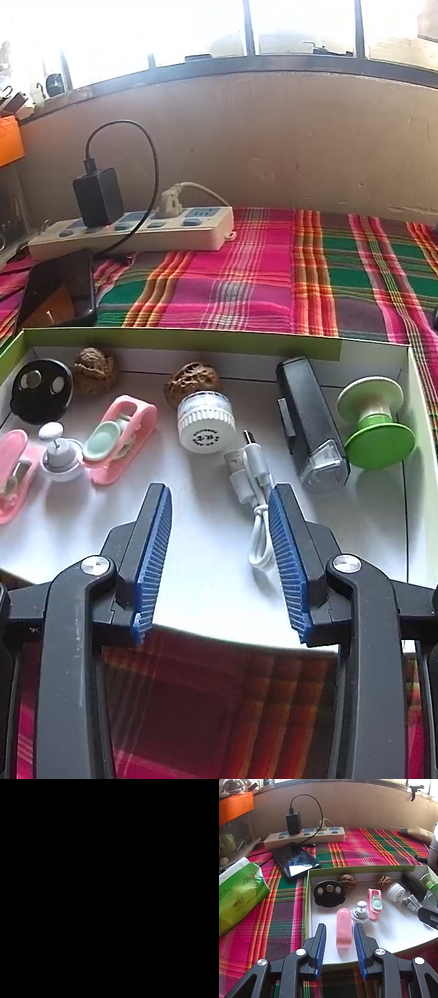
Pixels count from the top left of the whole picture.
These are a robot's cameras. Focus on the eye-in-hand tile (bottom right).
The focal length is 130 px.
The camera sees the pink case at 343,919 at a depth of 5.8 in.
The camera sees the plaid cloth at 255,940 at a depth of 6.2 in.
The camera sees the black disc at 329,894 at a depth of 7.5 in.
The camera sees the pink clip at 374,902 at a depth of 6.6 in.
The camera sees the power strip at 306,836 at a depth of 14.0 in.
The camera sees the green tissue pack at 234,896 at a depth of 6.8 in.
